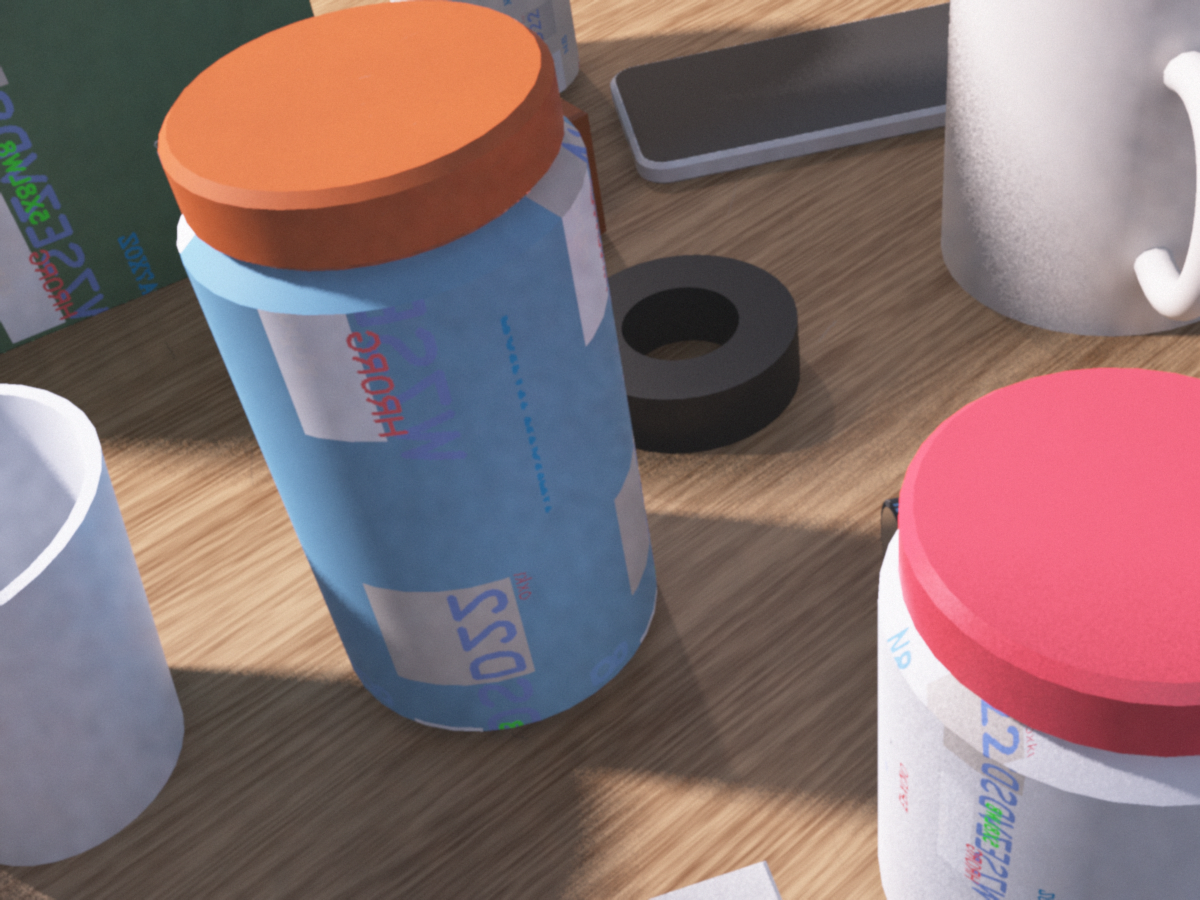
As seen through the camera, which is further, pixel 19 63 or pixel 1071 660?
pixel 19 63

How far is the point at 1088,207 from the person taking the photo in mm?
344

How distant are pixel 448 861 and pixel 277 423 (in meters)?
0.10

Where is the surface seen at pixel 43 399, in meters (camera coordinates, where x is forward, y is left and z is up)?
(0.279, 0.114, 0.010)

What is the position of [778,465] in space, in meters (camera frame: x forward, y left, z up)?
(0.350, -0.046, -0.004)

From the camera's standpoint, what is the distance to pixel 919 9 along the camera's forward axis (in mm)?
503

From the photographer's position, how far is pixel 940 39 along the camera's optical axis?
485 millimetres

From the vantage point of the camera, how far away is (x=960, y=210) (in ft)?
1.24

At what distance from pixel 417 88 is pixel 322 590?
113 mm

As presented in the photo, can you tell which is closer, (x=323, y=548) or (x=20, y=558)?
(x=323, y=548)

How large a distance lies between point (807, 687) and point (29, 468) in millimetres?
175

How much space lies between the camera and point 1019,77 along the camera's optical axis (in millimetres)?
333

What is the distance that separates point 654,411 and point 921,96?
18.0 cm

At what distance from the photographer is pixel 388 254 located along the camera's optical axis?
0.704 ft

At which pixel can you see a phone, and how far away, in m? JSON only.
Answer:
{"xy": [786, 96], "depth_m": 0.470}

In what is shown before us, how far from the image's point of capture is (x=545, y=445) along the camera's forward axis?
0.25 metres

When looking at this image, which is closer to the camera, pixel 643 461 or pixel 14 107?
pixel 643 461

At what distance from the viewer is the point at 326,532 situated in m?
0.26
